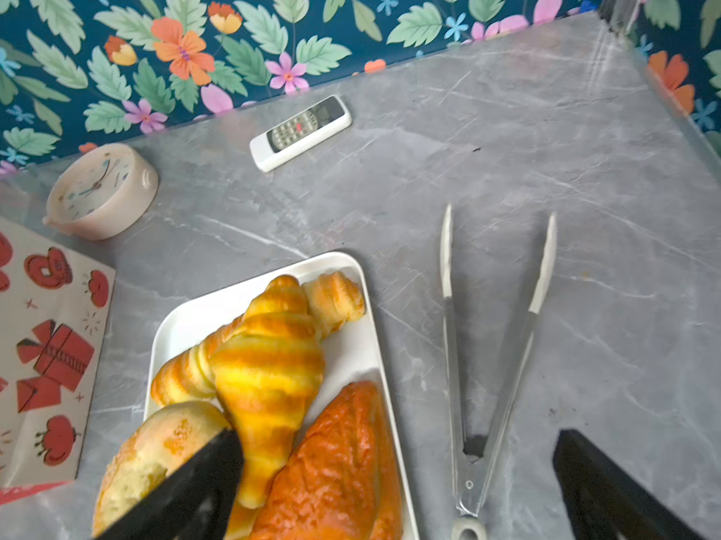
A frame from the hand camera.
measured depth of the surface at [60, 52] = 476 mm
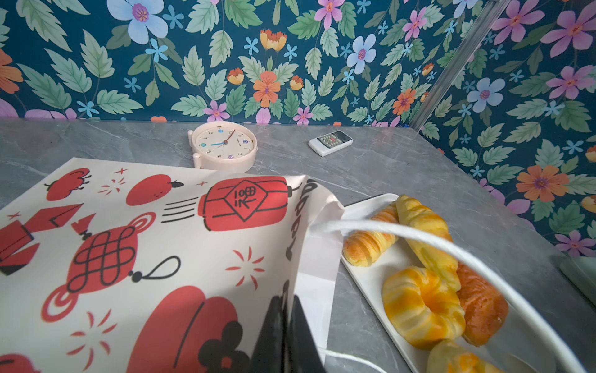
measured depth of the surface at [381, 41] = 543 mm
